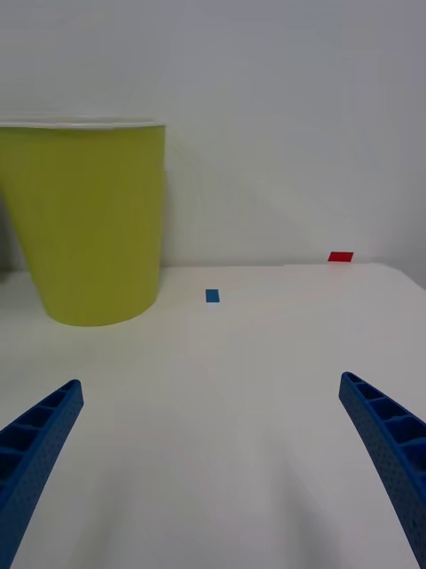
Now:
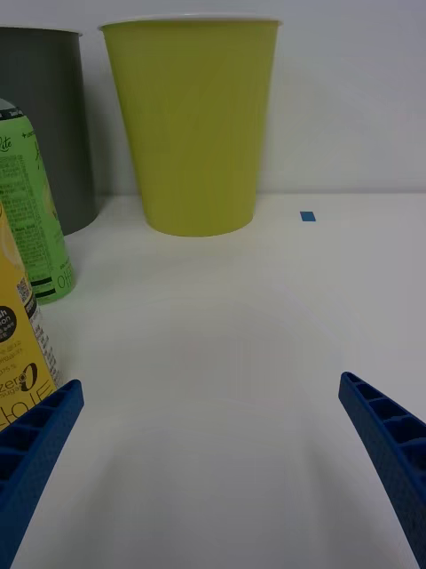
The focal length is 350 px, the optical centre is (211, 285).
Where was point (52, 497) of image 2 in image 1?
out of view
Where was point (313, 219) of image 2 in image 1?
[218, 299]
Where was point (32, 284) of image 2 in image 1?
out of view
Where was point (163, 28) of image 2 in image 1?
[41, 135]
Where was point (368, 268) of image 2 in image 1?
[265, 358]
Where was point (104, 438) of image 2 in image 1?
out of view
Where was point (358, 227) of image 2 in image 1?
[261, 306]
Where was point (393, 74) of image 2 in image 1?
[286, 161]
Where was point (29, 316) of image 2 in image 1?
out of view
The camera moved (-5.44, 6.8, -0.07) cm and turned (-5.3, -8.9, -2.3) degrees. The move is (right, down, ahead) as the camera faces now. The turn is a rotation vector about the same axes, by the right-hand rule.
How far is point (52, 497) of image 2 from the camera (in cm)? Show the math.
Same point in image 1: out of view, so can't triangulate
Estimated depth ≈ 18.5 cm
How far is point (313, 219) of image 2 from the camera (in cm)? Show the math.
Same point in image 1: (218, 299)
Lens distortion: small
Without the rotation = (218, 299) rotated by (5.3, 8.9, 2.3) degrees = (273, 268)
Disparity in y = 268 - 219 = 49 px
Pixels from centre = 268 - 285 = -17 px
Depth = (focal length · move down - pixels from centre · move ahead) / disparity = (350 · 6.8 - (-17) · (-0.07)) / 49 = (2380 - 1.19) / 49 = 2378.81 / 49 = 48.5 cm
